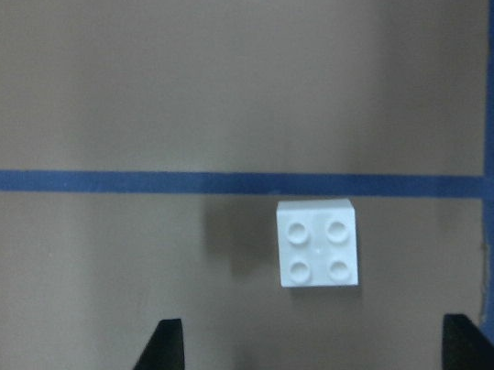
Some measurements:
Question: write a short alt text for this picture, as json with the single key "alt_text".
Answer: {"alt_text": "a white toy brick with four studs on a greyish surface marked with blue lines, with dark gripper tips at the bottom corners"}

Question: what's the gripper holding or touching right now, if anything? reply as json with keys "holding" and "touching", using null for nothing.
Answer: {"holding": null, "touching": null}

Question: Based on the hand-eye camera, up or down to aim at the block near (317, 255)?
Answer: up

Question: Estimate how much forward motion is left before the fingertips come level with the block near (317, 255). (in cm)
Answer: 2.0

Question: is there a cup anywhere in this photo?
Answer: no, there's no cup in view.

